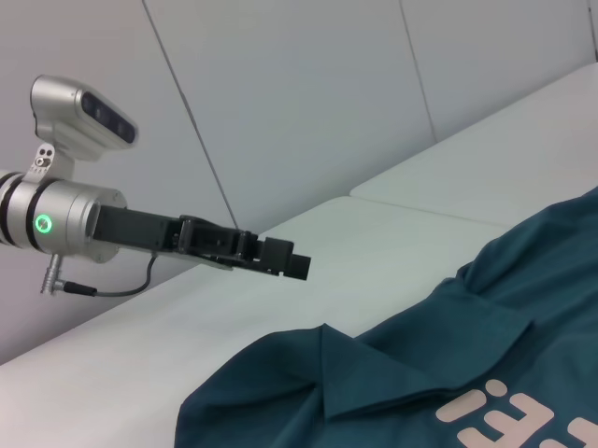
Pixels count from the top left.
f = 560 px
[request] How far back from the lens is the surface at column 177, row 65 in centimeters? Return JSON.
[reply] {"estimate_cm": 80.1}
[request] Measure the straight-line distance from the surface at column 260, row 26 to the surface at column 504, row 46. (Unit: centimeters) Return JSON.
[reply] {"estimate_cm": 45.5}
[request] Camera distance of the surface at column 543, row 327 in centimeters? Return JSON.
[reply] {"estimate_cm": 41.8}
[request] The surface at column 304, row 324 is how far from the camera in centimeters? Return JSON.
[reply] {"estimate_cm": 55.5}
